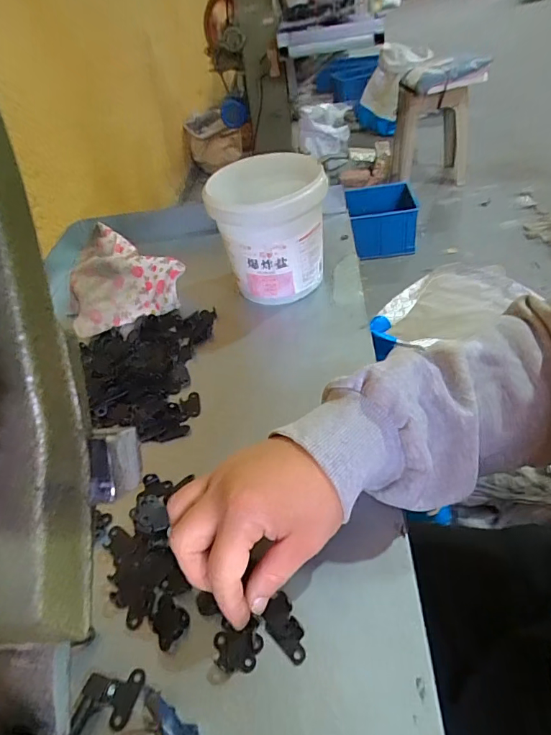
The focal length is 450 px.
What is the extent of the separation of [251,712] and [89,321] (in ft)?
1.315

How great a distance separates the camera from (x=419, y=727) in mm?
233

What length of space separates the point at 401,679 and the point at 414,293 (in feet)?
2.163

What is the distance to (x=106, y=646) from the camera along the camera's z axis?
27.9cm

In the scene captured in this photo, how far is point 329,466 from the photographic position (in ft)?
0.847

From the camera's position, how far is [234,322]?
19.36 inches

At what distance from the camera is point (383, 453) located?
0.274 metres

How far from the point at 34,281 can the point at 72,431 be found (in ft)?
0.141

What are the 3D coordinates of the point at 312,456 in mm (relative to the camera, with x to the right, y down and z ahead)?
(21, 51, 260)

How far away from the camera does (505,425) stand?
0.306 meters

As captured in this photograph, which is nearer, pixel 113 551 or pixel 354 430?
pixel 354 430

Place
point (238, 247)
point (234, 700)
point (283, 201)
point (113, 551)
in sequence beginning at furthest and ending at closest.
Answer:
point (238, 247) → point (283, 201) → point (113, 551) → point (234, 700)

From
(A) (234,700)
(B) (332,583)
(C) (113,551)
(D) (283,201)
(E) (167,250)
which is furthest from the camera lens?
(E) (167,250)

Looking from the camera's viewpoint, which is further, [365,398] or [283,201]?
[283,201]

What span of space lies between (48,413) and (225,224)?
35.0 cm

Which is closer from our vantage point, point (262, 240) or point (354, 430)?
point (354, 430)

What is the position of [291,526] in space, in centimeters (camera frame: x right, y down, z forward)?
(0.9, 8.8, 25.1)

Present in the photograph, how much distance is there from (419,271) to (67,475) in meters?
2.062

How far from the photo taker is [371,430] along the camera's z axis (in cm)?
27.5

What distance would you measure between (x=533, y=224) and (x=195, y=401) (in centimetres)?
211.7

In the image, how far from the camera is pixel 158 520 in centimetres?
32.6

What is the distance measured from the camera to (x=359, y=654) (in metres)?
0.259

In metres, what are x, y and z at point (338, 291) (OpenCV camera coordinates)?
(0.071, -0.085, 0.507)
